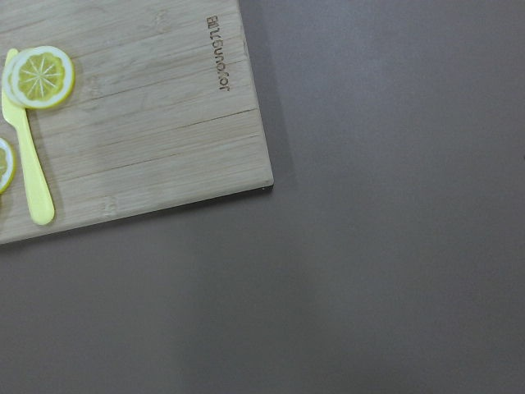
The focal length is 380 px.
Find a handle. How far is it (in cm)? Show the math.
Location: (37, 190)
Edge pixels: (20, 122), (45, 224)
Span in the image = sqrt((45 - 20)^2 + (224 - 122)^2) = 105 px
Physical span ≈ 9.9 cm
Depth = focal length * physical span / span in the image = 380 * 9.9 / 105 = 35.8 cm
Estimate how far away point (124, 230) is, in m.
0.347
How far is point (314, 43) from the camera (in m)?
0.337
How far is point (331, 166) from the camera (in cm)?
32.3
